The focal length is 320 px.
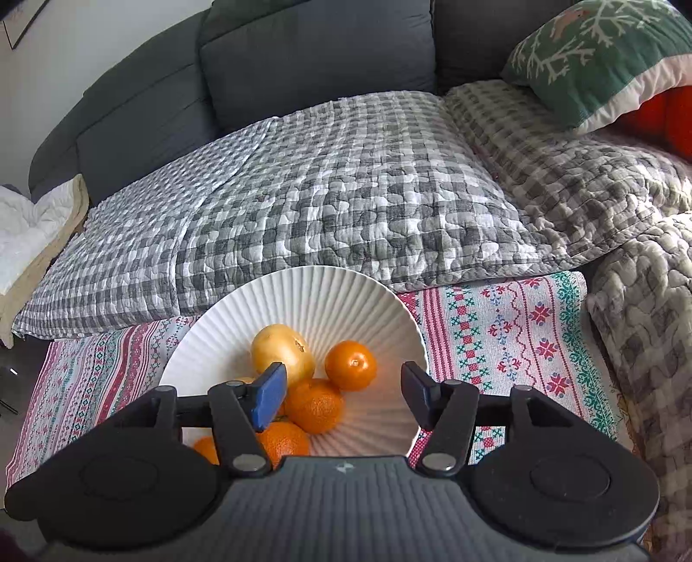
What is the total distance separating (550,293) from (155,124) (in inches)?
37.19

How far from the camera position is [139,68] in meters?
0.629

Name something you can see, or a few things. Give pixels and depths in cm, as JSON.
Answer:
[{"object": "patterned cloth", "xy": [497, 328], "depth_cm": 20.7}, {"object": "dark sofa", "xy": [302, 56], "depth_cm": 53.9}, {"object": "orange", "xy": [351, 365], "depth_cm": 18.8}, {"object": "white ribbed plate", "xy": [328, 298], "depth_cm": 24.8}]

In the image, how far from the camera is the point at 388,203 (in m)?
0.274

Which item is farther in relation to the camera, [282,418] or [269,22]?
[269,22]

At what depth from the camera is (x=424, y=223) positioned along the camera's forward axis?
25.3 centimetres

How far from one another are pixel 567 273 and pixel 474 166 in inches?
6.86

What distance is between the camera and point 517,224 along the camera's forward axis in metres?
0.237

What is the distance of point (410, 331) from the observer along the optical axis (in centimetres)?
19.8

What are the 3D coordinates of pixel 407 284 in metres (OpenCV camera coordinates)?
(0.049, -0.007, 0.248)

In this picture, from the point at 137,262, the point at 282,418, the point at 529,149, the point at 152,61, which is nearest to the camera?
the point at 282,418

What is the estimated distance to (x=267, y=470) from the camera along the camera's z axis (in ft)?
0.182

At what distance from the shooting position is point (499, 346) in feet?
0.677

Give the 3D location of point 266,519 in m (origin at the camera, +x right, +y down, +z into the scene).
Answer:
(-0.012, 0.036, 0.041)

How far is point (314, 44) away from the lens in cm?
52.0

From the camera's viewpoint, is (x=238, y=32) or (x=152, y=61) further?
(x=152, y=61)

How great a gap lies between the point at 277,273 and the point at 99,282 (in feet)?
1.034

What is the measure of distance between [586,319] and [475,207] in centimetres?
12.9
